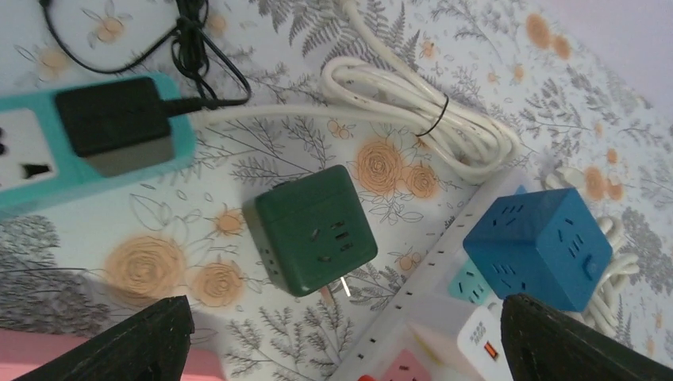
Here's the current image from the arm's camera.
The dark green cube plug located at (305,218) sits 8.7 centimetres from the gripper's fingertips.
